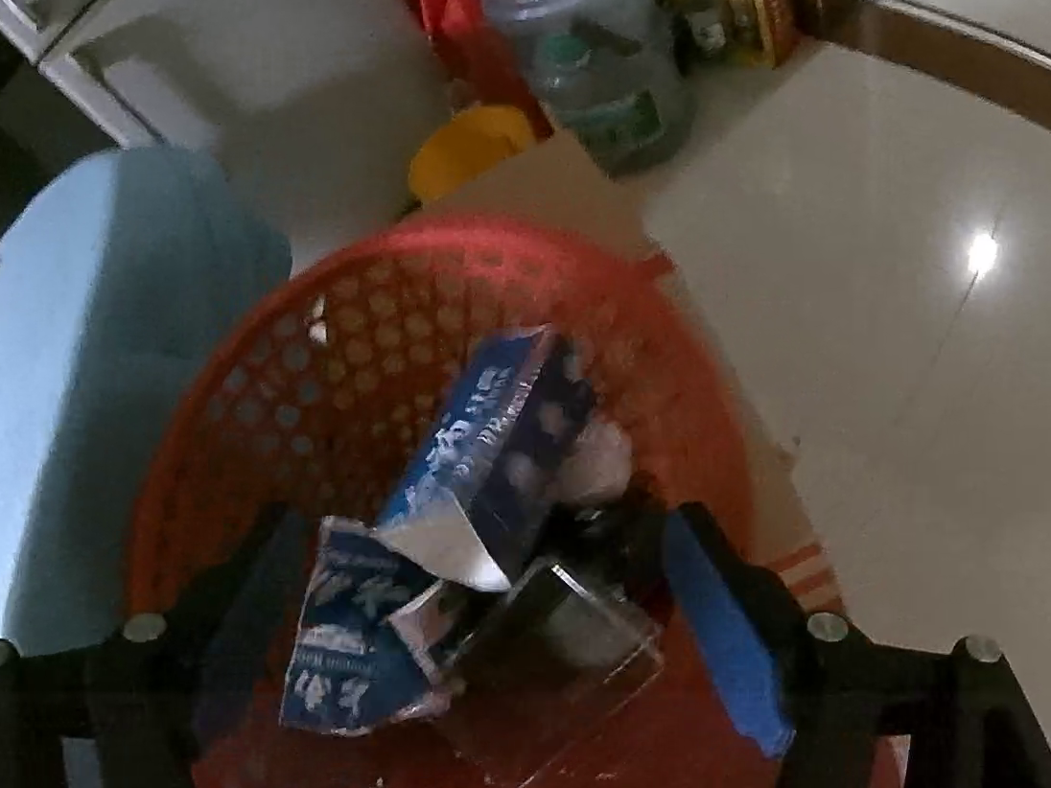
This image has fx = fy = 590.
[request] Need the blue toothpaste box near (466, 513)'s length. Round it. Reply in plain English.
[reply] 10 centimeters or so.
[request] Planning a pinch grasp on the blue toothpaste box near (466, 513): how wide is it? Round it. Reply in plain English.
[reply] Probably around 4 centimeters.
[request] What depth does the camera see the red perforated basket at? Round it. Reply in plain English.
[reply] Roughly 27 centimeters from the viewpoint.
